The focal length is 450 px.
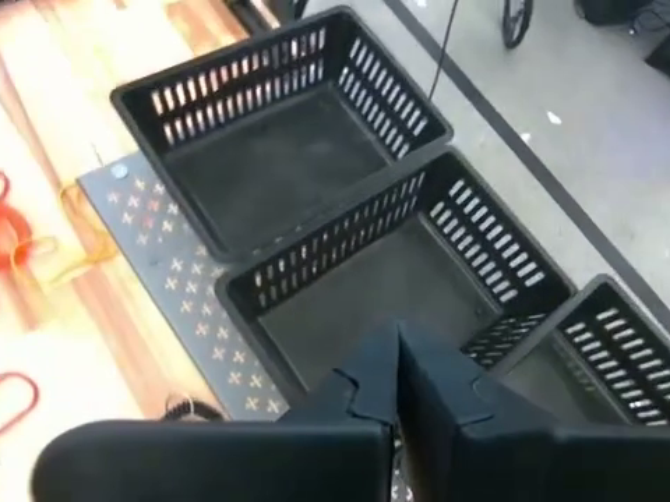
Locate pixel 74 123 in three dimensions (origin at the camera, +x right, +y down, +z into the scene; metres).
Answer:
(-0.246, -0.121, 0.438)

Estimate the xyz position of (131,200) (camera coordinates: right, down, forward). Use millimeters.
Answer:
(-119, -30, 270)

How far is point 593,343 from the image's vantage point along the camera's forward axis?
10.19 inches

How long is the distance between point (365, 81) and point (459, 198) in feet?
0.339

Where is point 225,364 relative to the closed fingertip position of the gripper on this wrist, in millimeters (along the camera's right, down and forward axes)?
(-74, 41, 135)

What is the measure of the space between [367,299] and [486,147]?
1.398 m

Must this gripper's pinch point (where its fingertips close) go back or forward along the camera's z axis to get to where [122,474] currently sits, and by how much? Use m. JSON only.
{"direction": "back", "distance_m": 0.073}

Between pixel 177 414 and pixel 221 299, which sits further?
pixel 177 414

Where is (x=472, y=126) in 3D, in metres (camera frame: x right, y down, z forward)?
(0.477, -0.432, 1.541)

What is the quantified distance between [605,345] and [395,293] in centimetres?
12.5

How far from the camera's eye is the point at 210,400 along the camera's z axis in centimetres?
36.2

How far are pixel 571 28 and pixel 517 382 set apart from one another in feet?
6.769

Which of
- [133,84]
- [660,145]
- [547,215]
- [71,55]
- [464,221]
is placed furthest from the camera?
[660,145]

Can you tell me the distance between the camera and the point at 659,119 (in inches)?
67.86

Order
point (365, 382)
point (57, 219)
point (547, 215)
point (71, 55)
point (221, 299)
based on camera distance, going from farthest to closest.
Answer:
point (547, 215)
point (71, 55)
point (57, 219)
point (221, 299)
point (365, 382)

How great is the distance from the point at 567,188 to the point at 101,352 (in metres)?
1.539

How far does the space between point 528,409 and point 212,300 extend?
8.49 inches

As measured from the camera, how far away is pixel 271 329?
25.3cm

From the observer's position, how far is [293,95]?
311 millimetres

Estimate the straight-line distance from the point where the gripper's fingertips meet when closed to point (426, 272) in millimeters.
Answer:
176

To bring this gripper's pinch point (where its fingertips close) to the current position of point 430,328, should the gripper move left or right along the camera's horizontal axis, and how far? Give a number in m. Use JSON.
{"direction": "right", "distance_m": 0.041}

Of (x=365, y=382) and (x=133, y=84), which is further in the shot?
(x=133, y=84)

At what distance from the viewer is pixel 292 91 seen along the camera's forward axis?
0.307 metres

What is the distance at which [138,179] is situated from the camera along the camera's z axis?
0.903 ft

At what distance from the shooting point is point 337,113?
31.5cm

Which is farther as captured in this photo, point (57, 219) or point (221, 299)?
point (57, 219)

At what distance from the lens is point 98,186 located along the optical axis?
0.887 ft
